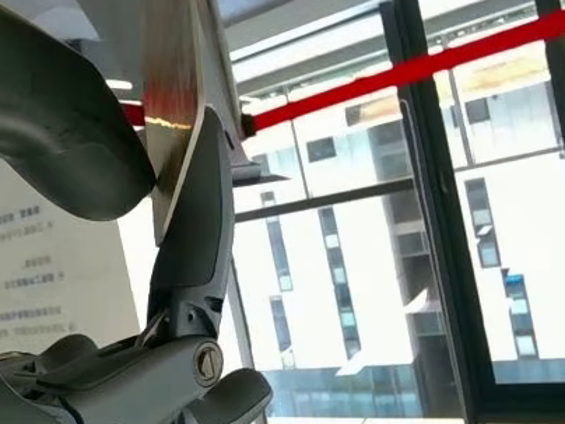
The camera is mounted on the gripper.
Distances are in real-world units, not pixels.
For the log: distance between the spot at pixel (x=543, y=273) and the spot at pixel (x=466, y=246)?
0.35 m

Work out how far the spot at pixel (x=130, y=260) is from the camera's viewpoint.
3.02 m

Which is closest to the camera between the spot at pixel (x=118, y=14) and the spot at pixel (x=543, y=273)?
the spot at pixel (x=118, y=14)

